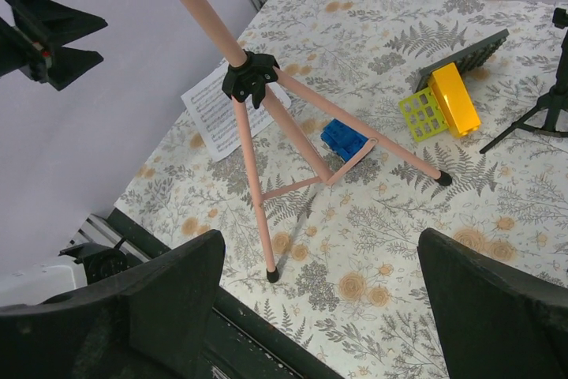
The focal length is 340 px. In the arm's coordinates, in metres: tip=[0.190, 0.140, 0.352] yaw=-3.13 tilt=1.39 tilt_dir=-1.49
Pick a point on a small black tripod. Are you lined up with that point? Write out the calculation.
Small black tripod: pixel (562, 99)
Where the gripper would land if lowered straight down: (428, 328)
Gap right in the image ~ 0.205 m
Gap up in the image ~ 0.240 m
Image right, in the arm's axes = (cos(yaw), sin(yaw)) = (cos(-3.13), sin(-3.13)) = (-1.000, -0.012)
Image up, in the arm's axes = (-sin(yaw), cos(yaw)) = (0.012, -1.000)
Move = gap right * image right + gap up * image up = 0.205 * (-1.000, -0.012) + 0.240 * (0.012, -1.000) = (-0.202, -0.242) m
Goal = tip + move = (0.190, 0.140) + (-0.202, -0.242) = (-0.012, -0.102) m
Length of the move = sqrt((-0.202)**2 + (-0.242)**2) = 0.315 m
Lined up (within 0.02 m)? 0.315 >= 0.02, so no
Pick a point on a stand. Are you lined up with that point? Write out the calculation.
Stand: pixel (253, 71)
Where the gripper would land if lowered straight down: (428, 328)
Gap right in the image ~ -0.102 m
Gap up in the image ~ 0.217 m
Image right, in the arm's axes = (cos(yaw), sin(yaw)) = (cos(-3.13), sin(-3.13)) = (-1.000, -0.012)
Image up, in the arm's axes = (-sin(yaw), cos(yaw)) = (0.012, -1.000)
Move = gap right * image right + gap up * image up = -0.102 * (-1.000, -0.012) + 0.217 * (0.012, -1.000) = (0.105, -0.216) m
Goal = tip + move = (0.190, 0.140) + (0.105, -0.216) = (0.295, -0.076) m
Length of the move = sqrt(0.105**2 + (-0.216)**2) = 0.240 m
Lined up (within 0.02 m)? 0.240 >= 0.02, so no
